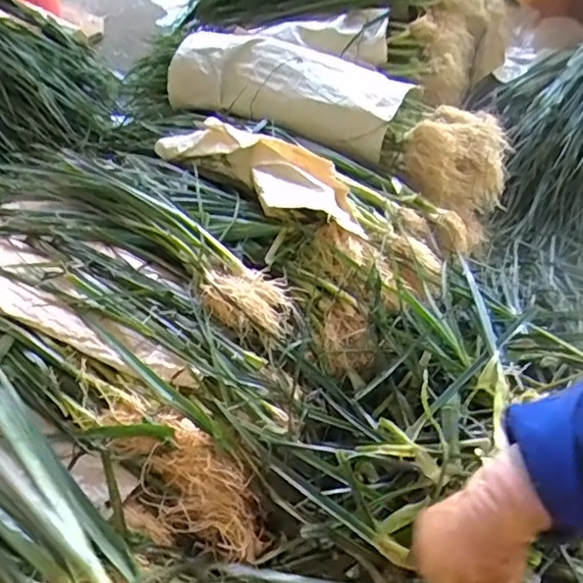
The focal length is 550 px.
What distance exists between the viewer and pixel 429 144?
3.516 feet

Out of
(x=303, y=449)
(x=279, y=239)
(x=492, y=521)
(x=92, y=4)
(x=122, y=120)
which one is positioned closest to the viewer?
(x=492, y=521)

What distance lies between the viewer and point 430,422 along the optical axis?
2.361ft

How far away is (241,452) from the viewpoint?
64.4 cm

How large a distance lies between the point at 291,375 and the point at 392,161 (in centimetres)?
58.3

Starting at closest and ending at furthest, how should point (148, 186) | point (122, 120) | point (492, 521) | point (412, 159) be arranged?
point (492, 521), point (148, 186), point (412, 159), point (122, 120)

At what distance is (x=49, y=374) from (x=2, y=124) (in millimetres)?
928

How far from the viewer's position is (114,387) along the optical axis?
664mm

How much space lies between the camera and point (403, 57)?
120.7 cm

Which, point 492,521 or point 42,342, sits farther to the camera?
point 42,342

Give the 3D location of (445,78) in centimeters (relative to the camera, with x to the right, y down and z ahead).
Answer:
(34.3, -47.6, 122.1)

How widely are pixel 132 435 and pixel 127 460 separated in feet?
0.098

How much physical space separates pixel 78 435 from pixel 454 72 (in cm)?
108.2

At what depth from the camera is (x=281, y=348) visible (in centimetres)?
75.6

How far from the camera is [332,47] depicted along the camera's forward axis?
4.030 feet

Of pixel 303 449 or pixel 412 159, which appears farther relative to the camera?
pixel 412 159

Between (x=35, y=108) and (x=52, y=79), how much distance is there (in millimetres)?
99

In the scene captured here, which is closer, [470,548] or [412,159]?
[470,548]

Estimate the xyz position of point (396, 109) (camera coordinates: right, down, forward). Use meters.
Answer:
(0.205, -0.357, 1.072)

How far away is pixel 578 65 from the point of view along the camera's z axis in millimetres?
1231

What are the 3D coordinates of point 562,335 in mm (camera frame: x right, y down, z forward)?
(423, 68, 853)

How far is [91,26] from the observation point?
177.7 cm

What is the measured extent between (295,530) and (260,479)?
0.269 ft
